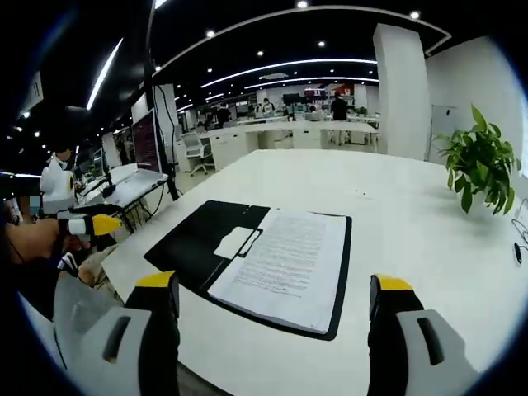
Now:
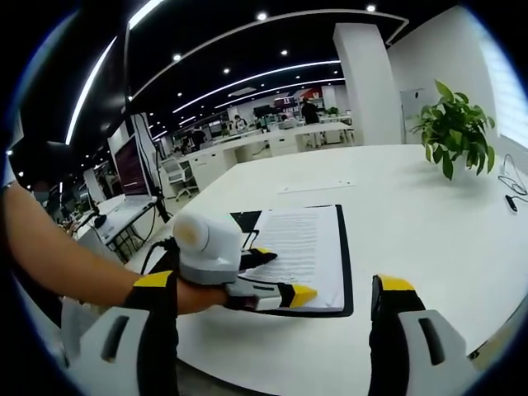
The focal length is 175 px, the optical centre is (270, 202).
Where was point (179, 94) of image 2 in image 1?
[209, 70]
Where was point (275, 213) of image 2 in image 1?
[283, 213]
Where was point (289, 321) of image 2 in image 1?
[271, 331]
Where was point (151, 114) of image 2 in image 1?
[178, 86]
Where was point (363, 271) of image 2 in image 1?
[356, 296]
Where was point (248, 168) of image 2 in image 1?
[266, 158]
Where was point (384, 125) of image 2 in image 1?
[410, 137]
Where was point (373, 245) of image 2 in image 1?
[373, 270]
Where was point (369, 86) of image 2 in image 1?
[402, 94]
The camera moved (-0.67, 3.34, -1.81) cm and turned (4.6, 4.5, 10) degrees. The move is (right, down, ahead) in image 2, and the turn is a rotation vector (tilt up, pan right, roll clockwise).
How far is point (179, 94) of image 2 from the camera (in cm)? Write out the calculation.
Same point in image 1: (209, 70)
Lens distortion: too large to triangulate
Estimated depth ≈ 390.4 cm
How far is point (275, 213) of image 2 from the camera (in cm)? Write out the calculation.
Same point in image 1: (283, 213)
Lens distortion: small
With the camera's turn undone = (283, 213) rotated by (-4.6, -4.5, -10) degrees = (272, 226)
Shift in y = 226 − 213 = 13 px
Pixels from centre = 226 − 202 = 24 px
Depth = (focal length × move down − pixels from centre × move ahead) / shift = (175 × 3.34 − 24 × (-1.81)) / 13 = (584.5 − (-43.44)) / 13 = 627.94 / 13 = 48.3 cm
